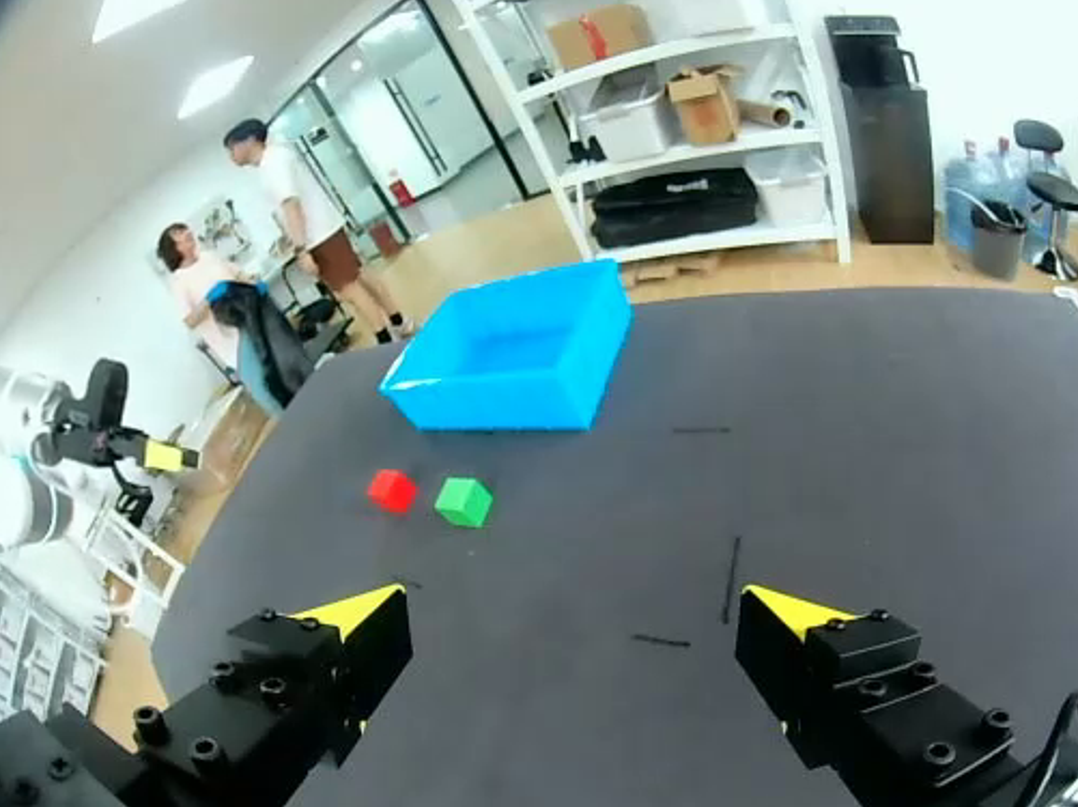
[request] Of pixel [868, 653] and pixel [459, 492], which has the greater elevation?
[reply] pixel [868, 653]
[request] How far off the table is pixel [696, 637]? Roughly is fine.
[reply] 0 in
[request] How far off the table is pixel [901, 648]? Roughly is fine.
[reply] 7 in
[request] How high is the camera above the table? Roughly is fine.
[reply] 10 in
